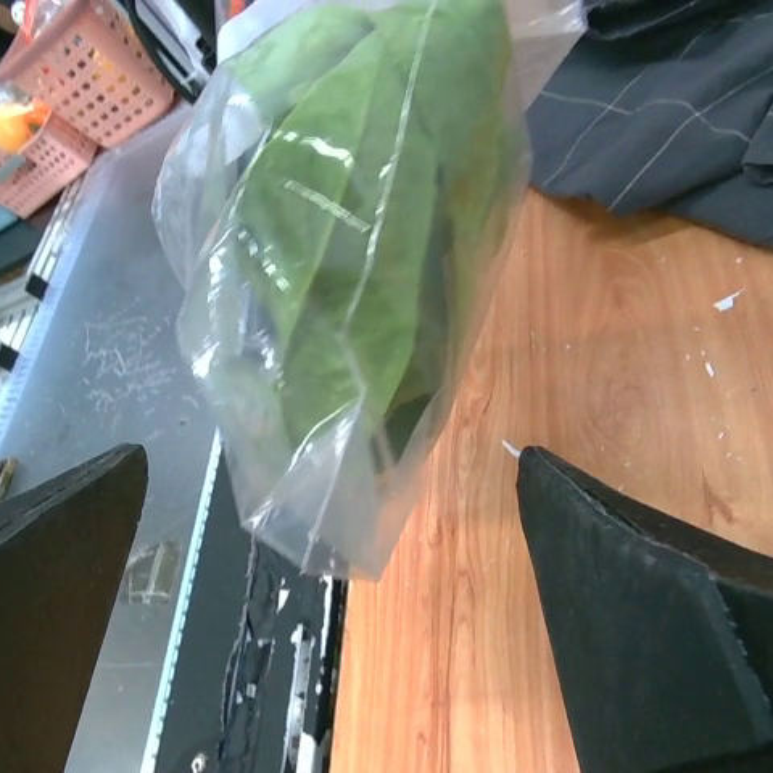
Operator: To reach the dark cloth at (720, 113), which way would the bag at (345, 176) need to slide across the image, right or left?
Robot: right
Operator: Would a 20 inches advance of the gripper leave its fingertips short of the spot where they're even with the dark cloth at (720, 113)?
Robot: no
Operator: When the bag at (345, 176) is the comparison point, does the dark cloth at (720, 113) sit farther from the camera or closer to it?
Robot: farther
